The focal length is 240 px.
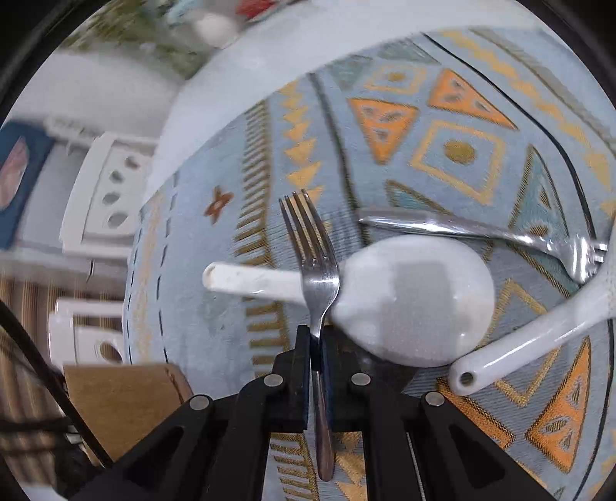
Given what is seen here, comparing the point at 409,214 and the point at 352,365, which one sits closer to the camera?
the point at 352,365

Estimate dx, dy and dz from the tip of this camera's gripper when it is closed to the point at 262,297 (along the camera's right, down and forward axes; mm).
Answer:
(-31, -21, 21)

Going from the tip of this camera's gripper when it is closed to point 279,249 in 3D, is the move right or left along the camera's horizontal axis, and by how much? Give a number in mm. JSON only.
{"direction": "left", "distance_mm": 21}

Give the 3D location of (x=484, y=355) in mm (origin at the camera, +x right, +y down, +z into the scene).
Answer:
(80, 38, 82)

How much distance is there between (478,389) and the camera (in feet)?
0.253

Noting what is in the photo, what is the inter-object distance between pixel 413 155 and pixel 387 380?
125mm

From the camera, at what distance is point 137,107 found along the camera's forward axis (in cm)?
44.5

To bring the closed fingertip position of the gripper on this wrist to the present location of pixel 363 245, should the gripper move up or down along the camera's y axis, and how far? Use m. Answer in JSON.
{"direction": "up", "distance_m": 0.051}

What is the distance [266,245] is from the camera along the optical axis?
0.524 ft

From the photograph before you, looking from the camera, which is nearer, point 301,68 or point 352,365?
point 352,365

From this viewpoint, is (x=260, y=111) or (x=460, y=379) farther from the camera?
(x=260, y=111)

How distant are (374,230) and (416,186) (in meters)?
0.034

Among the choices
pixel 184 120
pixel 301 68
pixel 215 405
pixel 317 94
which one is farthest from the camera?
pixel 184 120

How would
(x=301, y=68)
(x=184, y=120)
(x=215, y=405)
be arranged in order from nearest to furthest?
(x=215, y=405) < (x=301, y=68) < (x=184, y=120)

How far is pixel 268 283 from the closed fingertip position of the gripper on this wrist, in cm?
4.3

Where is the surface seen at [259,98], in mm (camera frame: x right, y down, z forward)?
(-60, -212, 226)

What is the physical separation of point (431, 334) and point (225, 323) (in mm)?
145

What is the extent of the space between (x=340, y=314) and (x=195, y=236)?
7.14 inches

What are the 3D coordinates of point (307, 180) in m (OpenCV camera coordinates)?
(-0.001, -0.064, 0.156)

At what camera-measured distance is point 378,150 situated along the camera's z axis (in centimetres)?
13.0

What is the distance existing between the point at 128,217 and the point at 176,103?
34.9 centimetres

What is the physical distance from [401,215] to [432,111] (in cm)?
8.4

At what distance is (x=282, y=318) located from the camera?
0.147m

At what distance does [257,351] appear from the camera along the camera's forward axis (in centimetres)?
15.4

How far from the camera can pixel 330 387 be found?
78mm

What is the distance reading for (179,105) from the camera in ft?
1.423

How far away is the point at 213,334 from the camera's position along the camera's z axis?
0.589ft
